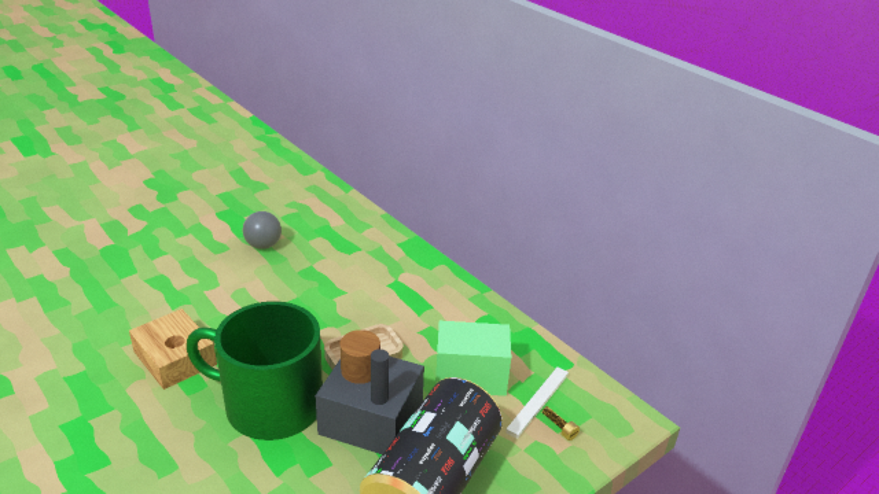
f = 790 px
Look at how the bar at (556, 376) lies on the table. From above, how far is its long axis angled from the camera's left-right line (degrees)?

approx. 56 deg

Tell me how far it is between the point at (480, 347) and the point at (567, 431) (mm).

approx. 104 millimetres

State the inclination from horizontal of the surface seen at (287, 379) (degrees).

approx. 90 deg

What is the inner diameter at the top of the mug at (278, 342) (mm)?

approx. 76 millimetres

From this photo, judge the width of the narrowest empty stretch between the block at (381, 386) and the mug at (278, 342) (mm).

approx. 9 millimetres

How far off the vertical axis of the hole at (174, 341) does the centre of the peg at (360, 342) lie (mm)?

approx. 180 millimetres

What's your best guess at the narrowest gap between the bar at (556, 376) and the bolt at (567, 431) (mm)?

approx. 5 millimetres

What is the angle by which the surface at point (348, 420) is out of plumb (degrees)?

approx. 0 deg

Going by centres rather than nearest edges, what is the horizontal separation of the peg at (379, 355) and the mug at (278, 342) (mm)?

approx. 101 millimetres

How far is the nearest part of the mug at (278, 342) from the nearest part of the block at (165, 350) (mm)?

approx. 14 millimetres

